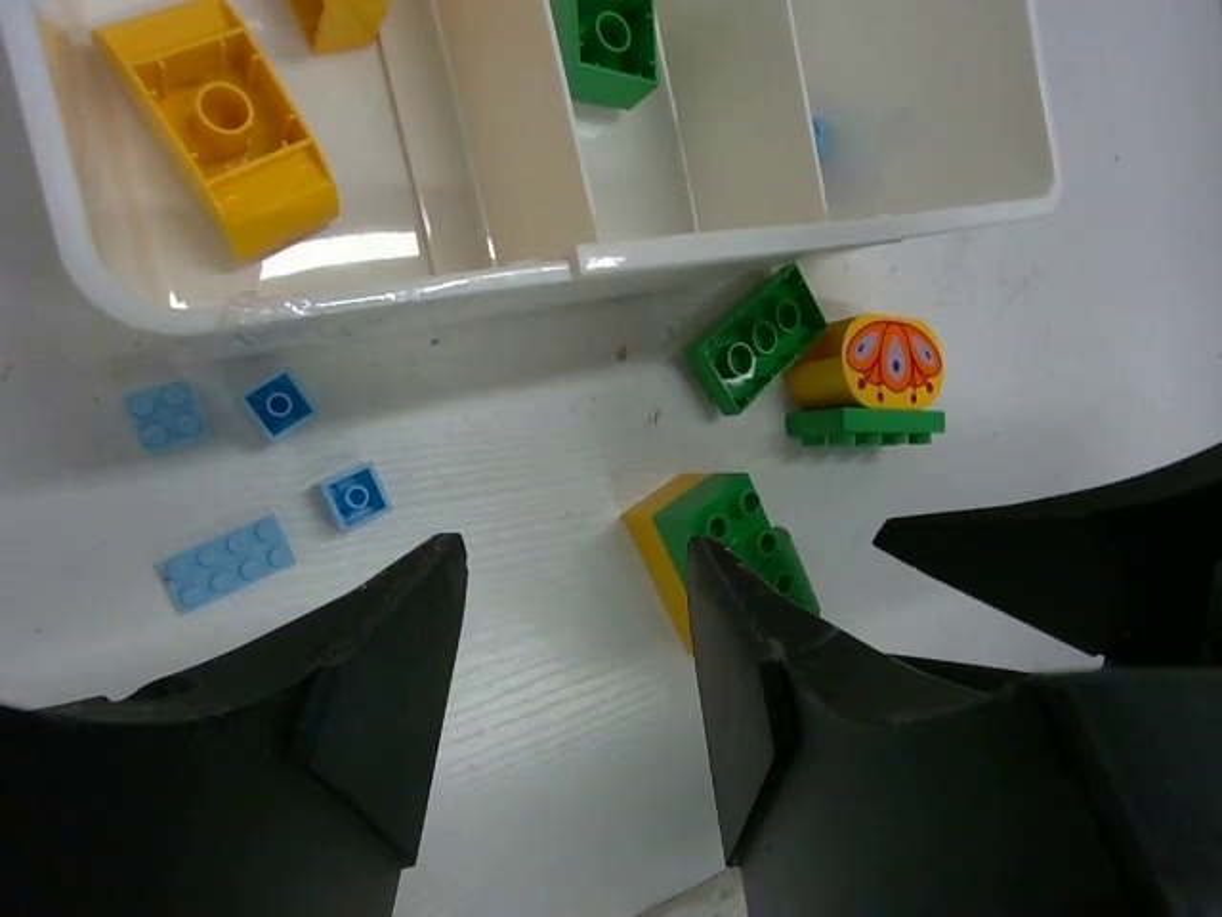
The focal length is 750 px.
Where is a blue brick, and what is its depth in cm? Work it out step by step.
Position in the image: (218, 568)
Opposite edges: (216, 539), (238, 590)
Size in the image = sqrt((238 - 216)**2 + (590 - 539)**2) = 56 px
Physical size ~ 1.5 cm
Depth = focal length * physical size / size in the image = 750 * 1.5 / 56 = 20.1 cm
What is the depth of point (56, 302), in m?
0.187
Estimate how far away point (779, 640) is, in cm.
8.9
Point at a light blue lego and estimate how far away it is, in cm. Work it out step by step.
Position in the image: (354, 495)
Opposite edges: (330, 508), (383, 485)
Size in the image = sqrt((383 - 330)**2 + (508 - 485)**2) = 58 px
Physical size ~ 1.6 cm
Depth = focal length * physical size / size in the image = 750 * 1.6 / 58 = 20.7 cm
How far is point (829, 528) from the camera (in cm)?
32.7
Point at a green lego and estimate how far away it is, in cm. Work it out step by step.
Position in the image: (760, 339)
Opposite edges: (734, 310), (785, 370)
Size in the image = sqrt((785 - 734)**2 + (370 - 310)**2) = 79 px
Physical size ~ 3.2 cm
Depth = focal length * physical size / size in the image = 750 * 3.2 / 79 = 30.4 cm
